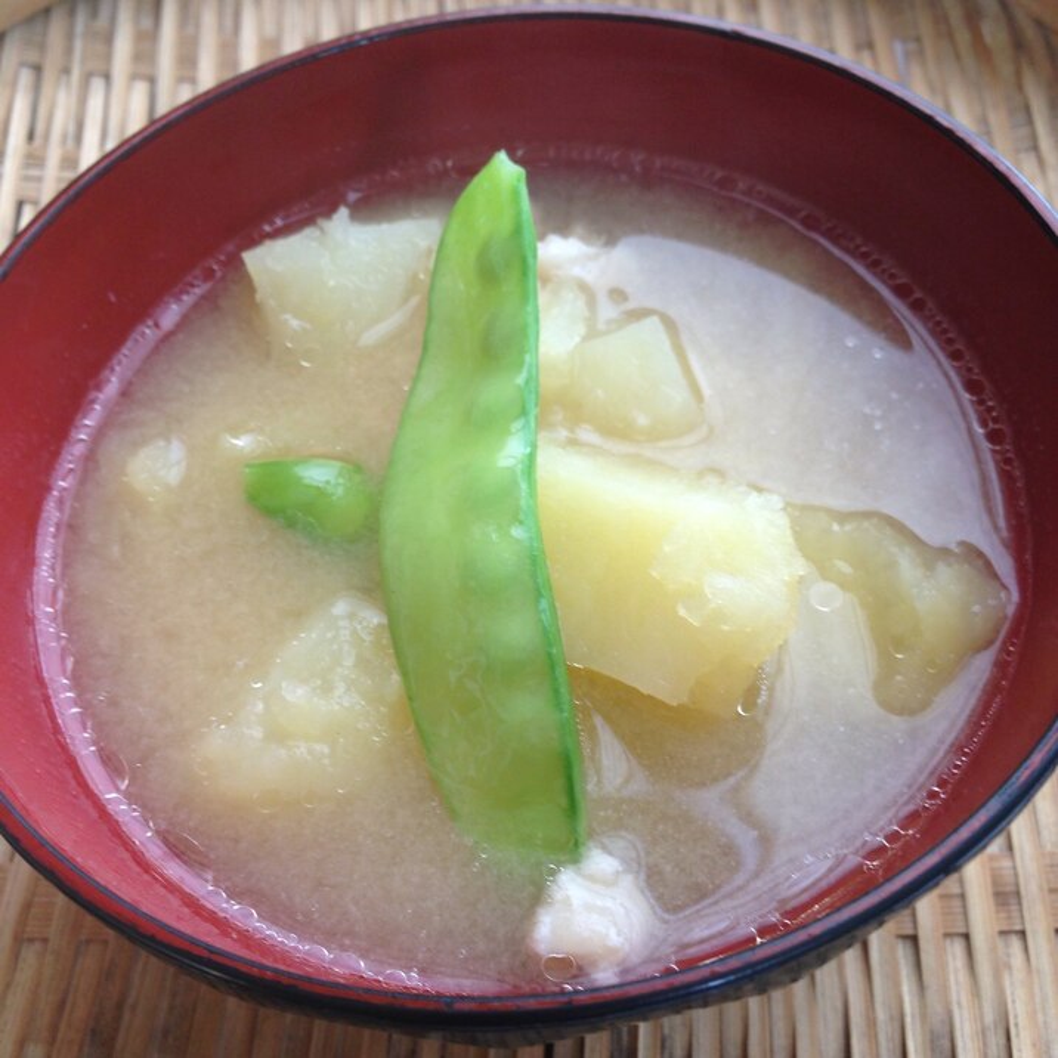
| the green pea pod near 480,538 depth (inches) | 7.6 |
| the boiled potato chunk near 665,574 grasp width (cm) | 2.4 |
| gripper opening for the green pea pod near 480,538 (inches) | 0.6 |
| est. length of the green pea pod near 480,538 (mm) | 68 |
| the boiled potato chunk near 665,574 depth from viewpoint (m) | 0.196 |
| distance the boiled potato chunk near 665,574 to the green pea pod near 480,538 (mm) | 19 |
